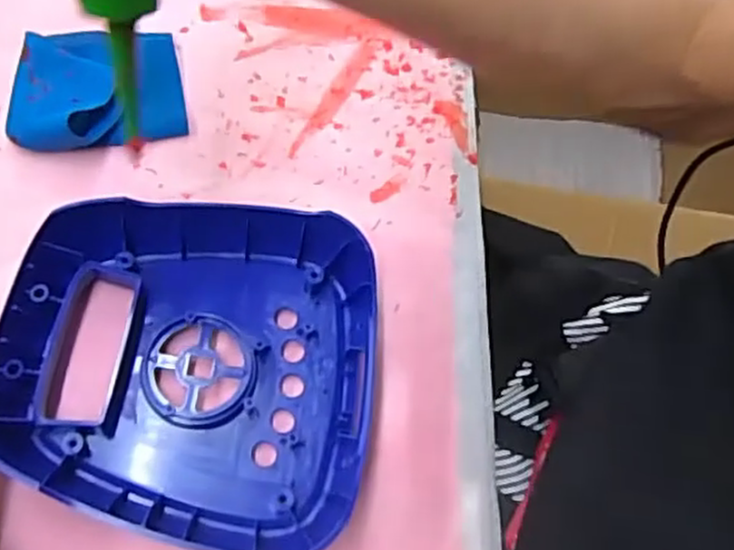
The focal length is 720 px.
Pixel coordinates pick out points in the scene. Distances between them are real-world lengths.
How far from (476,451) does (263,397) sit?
0.108m

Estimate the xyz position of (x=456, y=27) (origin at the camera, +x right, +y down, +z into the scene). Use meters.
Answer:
(0.039, -0.111, 0.324)

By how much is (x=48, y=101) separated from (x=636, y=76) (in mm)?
315

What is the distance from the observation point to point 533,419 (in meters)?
0.481

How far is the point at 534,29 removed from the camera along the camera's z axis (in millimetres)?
331

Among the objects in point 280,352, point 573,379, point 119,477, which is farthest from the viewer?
point 573,379

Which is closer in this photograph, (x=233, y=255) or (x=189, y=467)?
(x=189, y=467)

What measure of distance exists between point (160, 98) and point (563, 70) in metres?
0.233

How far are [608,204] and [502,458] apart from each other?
71.7 cm

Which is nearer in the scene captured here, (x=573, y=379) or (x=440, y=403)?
(x=440, y=403)

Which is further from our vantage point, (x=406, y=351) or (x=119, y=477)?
(x=406, y=351)

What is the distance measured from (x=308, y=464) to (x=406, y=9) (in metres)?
0.214

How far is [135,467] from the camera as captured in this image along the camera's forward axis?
340mm

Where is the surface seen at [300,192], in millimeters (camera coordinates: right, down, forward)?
(-40, -49, 425)

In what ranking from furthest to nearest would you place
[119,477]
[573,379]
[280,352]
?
[573,379] > [280,352] > [119,477]

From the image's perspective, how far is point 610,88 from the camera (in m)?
0.360

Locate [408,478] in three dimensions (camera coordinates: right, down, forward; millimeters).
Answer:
(19, 98, 363)

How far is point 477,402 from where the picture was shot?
1.256ft

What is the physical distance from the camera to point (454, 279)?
0.416 meters

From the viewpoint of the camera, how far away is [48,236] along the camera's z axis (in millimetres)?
352

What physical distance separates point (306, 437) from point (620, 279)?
0.279m

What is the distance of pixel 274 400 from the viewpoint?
364 mm

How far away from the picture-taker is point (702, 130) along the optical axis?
0.384m
